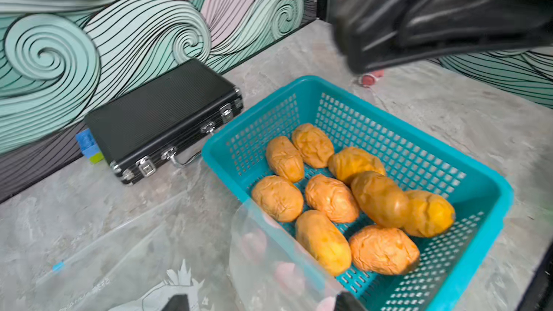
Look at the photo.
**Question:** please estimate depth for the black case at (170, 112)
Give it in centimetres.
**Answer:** 53 centimetres

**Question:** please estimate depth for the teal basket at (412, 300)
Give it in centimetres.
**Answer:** 27 centimetres

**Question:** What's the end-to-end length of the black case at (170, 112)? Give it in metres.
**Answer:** 0.29 metres

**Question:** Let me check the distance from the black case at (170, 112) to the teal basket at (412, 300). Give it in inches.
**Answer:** 20 inches

